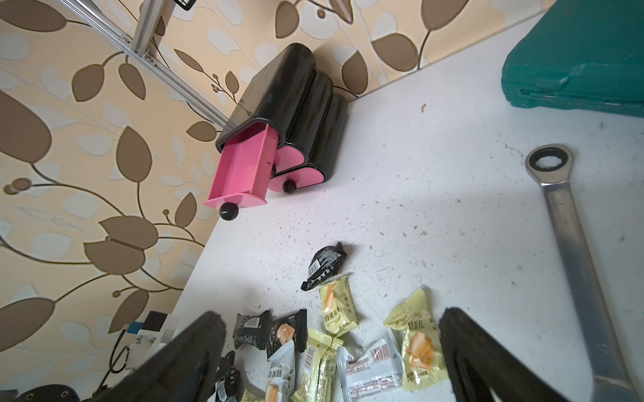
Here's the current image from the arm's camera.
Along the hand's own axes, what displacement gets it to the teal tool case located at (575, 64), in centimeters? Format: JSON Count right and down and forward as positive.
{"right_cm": 23.2, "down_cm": -9.8, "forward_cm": 17.9}
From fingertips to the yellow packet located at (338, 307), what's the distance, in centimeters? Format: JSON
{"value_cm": 21.4}
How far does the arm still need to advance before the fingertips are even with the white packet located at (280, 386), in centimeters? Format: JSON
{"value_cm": 9.2}
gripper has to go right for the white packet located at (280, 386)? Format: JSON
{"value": false}
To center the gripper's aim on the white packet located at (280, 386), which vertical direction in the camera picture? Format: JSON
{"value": "down"}
